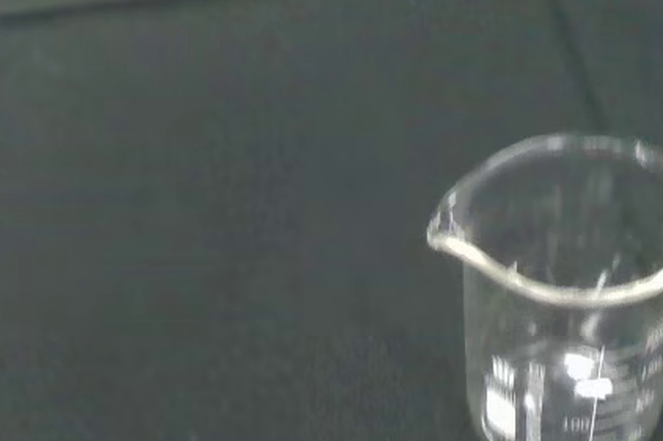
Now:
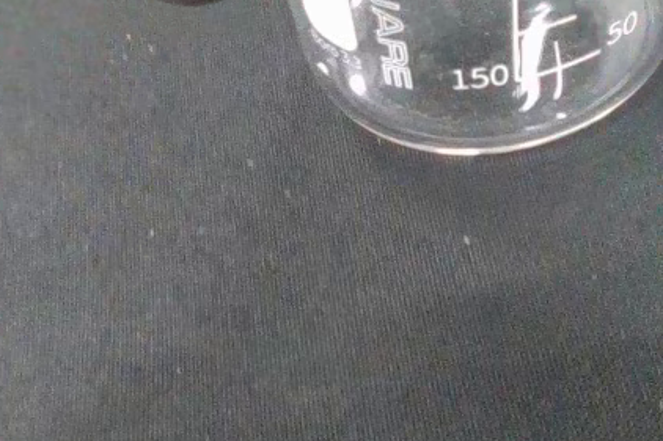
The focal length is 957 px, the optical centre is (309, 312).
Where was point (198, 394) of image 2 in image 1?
out of view
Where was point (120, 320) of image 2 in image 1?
out of view
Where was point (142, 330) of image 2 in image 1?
out of view
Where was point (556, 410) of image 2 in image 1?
out of view
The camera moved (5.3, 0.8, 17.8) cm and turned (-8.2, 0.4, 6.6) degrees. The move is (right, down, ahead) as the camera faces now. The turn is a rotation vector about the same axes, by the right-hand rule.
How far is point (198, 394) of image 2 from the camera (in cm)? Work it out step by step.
Same point in image 1: out of view, so can't triangulate
Estimated depth ≈ 14.4 cm
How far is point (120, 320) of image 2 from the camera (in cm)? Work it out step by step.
Same point in image 1: out of view, so can't triangulate
Estimated depth ≈ 15.3 cm
